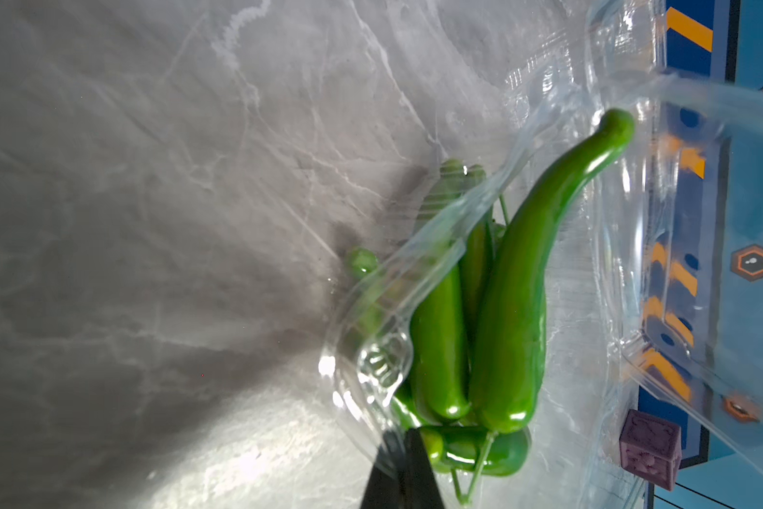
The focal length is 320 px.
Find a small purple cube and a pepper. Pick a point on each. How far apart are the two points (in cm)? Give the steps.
Small purple cube: at (650, 439), depth ≈ 41.4 cm
Pepper: at (511, 336), depth ≈ 11.6 cm
Difference across the image ≈ 33.4 cm
Depth difference = 41.4 − 11.6 = 29.8 cm
Total distance = √(difference across the image² + depth difference²) = √(33.4² + 29.8²) = 44.8 cm
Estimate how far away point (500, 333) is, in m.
0.118
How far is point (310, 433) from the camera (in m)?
0.119
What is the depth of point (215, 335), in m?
0.096
